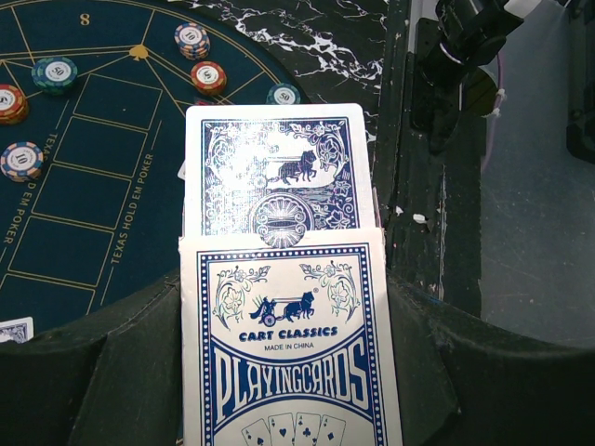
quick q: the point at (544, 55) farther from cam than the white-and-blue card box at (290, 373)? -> Yes.
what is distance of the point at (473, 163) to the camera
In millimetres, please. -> Roughly 506 millimetres from the viewpoint.
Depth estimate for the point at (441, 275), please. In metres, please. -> 0.448 metres from the camera.
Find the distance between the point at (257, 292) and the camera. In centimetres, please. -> Estimated at 11.2 centimetres.
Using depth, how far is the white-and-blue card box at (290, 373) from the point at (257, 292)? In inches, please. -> Just about 1.0 inches.
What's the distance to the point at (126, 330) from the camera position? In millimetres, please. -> About 79 millimetres from the camera.
